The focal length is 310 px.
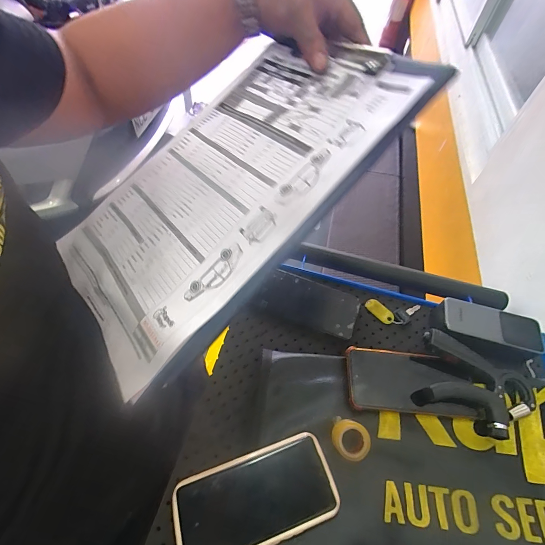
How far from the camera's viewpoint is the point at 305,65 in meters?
0.33

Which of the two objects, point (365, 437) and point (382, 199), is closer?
point (365, 437)

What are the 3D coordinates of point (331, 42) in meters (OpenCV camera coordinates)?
(0.062, -0.241, 0.323)

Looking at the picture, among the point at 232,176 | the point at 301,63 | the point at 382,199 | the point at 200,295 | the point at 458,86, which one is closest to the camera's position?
the point at 200,295

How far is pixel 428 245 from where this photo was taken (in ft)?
3.67

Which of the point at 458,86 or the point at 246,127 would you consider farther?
the point at 458,86

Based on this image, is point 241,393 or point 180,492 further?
point 241,393

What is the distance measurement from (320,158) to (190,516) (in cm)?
37.8

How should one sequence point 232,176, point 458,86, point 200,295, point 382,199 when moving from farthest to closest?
1. point 382,199
2. point 458,86
3. point 232,176
4. point 200,295

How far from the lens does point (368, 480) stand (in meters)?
0.35

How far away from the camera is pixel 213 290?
0.825ft

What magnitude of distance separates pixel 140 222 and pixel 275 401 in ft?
0.88

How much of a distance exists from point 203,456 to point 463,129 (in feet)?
4.12

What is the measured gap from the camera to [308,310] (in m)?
0.47

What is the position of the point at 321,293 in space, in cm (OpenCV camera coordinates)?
(7.8, 3.4, 48.9)

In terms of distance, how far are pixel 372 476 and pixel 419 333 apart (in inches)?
8.43

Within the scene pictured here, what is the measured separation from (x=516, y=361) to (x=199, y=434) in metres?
0.45

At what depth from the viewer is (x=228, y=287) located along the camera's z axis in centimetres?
24.7

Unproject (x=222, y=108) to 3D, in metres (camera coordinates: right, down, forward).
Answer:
(-0.057, -0.189, 0.354)

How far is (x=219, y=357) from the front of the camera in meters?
0.43

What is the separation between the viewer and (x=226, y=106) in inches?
13.91

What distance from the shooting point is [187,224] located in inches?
11.52

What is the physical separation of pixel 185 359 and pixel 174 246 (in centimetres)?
10.6
